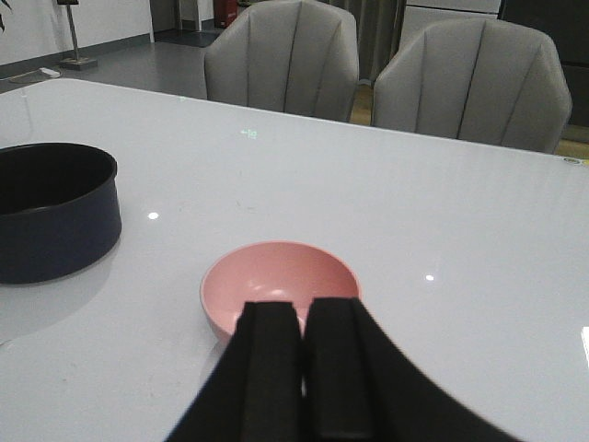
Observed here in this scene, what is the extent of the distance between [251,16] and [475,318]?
1.19m

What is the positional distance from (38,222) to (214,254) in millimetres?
177

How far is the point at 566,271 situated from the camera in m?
0.52

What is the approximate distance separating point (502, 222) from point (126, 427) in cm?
50.8

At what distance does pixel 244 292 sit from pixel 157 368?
9.9 cm

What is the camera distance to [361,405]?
8.1 centimetres

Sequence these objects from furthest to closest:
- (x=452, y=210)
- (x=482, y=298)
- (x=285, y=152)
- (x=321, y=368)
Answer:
(x=285, y=152)
(x=452, y=210)
(x=482, y=298)
(x=321, y=368)

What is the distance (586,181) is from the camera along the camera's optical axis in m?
0.73

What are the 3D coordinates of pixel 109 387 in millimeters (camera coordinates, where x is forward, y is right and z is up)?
(356, -142, -138)

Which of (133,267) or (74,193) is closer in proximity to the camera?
(133,267)

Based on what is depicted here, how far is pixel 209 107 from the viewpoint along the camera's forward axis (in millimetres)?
960

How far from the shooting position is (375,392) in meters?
0.08

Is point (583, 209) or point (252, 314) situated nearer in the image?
point (252, 314)

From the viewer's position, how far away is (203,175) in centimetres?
68.6

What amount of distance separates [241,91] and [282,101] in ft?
0.43

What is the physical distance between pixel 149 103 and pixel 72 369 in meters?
0.70

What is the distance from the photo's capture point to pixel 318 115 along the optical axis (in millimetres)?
1365

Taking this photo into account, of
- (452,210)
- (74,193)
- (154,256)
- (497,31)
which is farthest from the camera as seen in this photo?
(497,31)

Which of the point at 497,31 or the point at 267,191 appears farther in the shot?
the point at 497,31

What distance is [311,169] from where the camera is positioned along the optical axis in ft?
2.36

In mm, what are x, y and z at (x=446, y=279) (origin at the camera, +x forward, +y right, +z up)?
(495, 169, -75)

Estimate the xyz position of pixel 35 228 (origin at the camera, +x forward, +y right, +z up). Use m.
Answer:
(0.421, -0.237, -0.017)

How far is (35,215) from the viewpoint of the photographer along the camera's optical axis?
16.33 inches
